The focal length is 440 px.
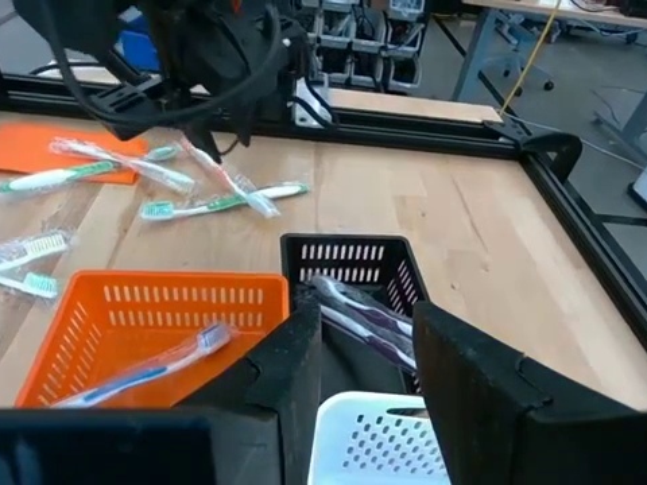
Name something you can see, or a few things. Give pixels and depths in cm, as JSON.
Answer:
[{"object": "black bin", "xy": [355, 275], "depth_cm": 39.7}]

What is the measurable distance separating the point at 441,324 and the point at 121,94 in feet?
1.036

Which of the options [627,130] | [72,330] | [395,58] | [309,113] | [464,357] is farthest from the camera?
[627,130]

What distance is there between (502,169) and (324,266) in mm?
360

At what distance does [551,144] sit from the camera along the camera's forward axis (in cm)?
61.5

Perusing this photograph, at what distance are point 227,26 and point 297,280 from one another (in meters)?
0.205

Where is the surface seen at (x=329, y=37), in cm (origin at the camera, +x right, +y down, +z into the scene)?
(2.8, -93.0, 197.0)

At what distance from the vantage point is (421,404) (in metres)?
0.229

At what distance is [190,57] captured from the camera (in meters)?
0.304

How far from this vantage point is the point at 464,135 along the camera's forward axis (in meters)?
0.648

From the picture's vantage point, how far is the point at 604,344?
390mm

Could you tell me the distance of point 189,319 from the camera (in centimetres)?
33.9

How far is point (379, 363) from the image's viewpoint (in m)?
0.347

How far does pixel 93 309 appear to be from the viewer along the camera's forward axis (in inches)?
12.44

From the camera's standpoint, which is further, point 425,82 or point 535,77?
point 535,77

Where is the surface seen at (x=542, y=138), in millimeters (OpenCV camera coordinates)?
(309, -147, 613)

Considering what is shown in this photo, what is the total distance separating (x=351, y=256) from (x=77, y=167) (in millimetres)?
324

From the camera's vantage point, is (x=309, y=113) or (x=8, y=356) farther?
(x=309, y=113)
